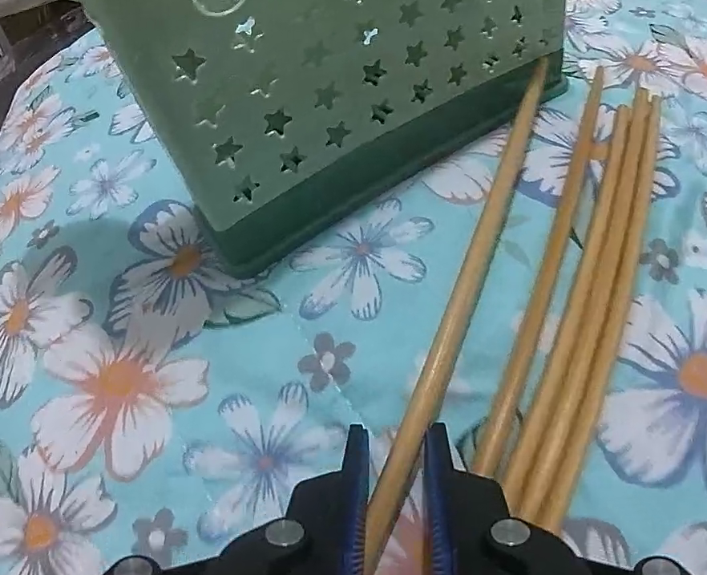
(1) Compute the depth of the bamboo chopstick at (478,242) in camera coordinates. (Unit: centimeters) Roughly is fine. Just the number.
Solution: 16
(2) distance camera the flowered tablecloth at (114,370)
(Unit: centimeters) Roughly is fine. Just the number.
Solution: 16
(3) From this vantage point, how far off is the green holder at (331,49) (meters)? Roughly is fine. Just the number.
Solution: 0.14
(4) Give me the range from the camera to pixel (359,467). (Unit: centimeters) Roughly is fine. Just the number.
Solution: 10
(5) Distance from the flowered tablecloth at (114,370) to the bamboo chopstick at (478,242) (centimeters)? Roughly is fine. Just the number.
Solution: 13
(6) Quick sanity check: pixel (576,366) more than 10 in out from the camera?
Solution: No
